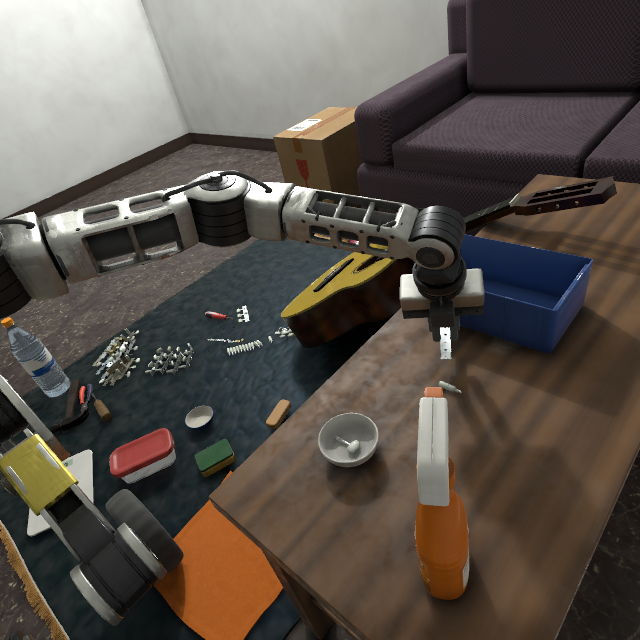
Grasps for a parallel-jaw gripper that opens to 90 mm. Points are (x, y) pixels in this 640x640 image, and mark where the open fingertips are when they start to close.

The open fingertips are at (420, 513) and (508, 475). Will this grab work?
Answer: No

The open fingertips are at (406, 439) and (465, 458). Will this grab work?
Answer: Yes

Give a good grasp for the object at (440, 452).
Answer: [[408, 447], [462, 450]]

